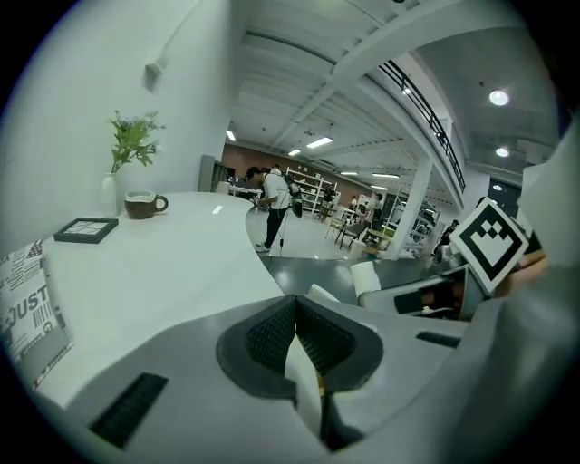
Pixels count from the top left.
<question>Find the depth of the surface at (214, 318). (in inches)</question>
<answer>I'd say 2.4 in.</answer>
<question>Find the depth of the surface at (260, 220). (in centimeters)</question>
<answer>The depth is 368.0 cm.</answer>
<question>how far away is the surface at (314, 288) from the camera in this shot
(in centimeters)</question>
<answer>I'd estimate 34.6 cm.</answer>
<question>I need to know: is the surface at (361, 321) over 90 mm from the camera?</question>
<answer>Nope</answer>
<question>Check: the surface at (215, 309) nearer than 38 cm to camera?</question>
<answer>Yep</answer>
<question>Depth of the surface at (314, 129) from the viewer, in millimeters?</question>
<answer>Somewhere near 3092 mm.</answer>
